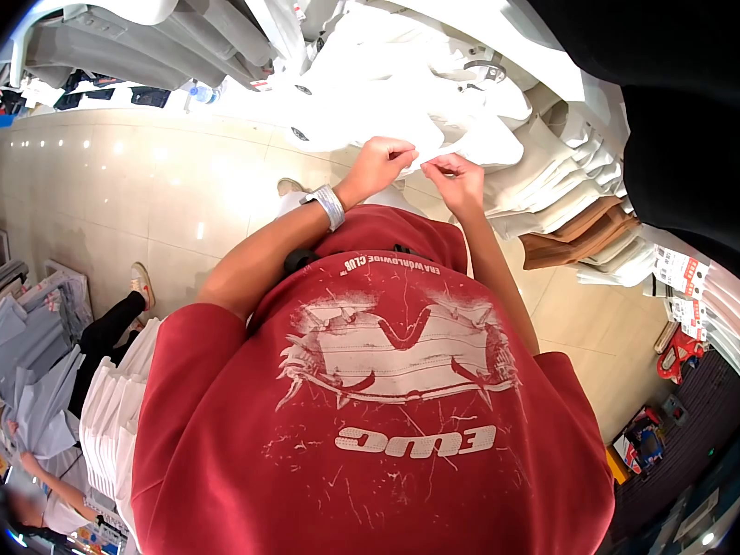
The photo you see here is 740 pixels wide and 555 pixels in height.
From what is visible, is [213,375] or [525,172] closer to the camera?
[213,375]

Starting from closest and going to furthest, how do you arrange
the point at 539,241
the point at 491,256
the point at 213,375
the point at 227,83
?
the point at 213,375
the point at 491,256
the point at 539,241
the point at 227,83

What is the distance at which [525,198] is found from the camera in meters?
0.492

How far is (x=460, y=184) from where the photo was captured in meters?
0.374

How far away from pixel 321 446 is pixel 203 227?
140.8cm

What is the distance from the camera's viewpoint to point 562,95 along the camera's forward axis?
0.162m

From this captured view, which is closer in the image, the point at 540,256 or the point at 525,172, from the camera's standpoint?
the point at 525,172

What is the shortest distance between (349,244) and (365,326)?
0.400 ft

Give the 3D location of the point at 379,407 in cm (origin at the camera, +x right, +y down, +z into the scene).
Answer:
(0.7, 9.8, 19.8)

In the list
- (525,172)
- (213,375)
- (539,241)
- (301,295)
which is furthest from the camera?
(539,241)

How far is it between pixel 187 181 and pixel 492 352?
1511 mm

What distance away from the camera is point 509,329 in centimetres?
26.6

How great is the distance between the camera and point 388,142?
364 mm

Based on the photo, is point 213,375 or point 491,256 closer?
point 213,375

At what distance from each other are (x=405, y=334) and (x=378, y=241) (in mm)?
137

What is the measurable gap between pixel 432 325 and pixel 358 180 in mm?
221

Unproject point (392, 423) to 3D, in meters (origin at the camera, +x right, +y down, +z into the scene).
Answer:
(0.017, 0.106, 0.187)

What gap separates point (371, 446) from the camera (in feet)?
0.535

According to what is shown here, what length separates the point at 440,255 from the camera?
0.383 meters

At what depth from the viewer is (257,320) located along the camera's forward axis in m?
0.317

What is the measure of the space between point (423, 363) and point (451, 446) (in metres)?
0.069

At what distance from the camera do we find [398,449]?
168 millimetres

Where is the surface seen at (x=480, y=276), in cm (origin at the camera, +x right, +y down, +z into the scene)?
(16.4, -0.2, 39.9)
